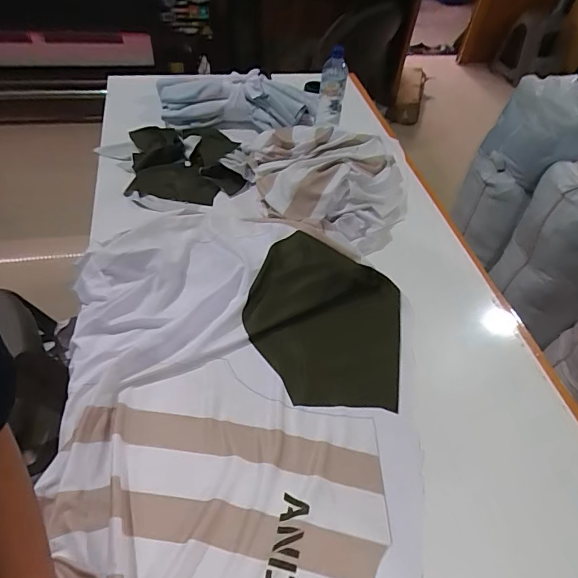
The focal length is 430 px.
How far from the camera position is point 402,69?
258.9 cm

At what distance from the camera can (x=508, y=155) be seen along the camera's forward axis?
1.392m

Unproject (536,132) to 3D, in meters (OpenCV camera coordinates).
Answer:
(0.738, -0.466, 1.290)

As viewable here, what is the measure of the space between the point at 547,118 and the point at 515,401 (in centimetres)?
93.8

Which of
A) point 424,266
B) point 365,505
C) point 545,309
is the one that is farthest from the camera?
point 545,309

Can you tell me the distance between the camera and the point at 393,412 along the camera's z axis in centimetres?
67.9

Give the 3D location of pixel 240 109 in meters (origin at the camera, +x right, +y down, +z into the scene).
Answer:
(-0.125, -0.461, 1.117)

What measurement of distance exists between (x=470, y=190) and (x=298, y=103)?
77.8 cm

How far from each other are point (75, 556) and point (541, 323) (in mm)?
1372

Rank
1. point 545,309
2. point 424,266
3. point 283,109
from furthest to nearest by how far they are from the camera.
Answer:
point 545,309 > point 283,109 > point 424,266

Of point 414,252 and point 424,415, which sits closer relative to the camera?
point 424,415

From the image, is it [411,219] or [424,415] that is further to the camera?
[411,219]

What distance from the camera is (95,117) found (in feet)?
7.716

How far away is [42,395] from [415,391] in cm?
102.7

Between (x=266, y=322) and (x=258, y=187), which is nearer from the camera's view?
(x=266, y=322)

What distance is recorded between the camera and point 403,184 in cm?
104.0

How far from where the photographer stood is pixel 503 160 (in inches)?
55.00

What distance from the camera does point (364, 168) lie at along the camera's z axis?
91.8 centimetres

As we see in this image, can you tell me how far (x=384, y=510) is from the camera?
580 mm

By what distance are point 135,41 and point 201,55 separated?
0.410 meters

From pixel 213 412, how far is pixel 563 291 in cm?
115.4

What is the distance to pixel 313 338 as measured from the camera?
0.743 m

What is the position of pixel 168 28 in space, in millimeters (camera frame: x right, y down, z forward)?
(-584, -1261, 2097)
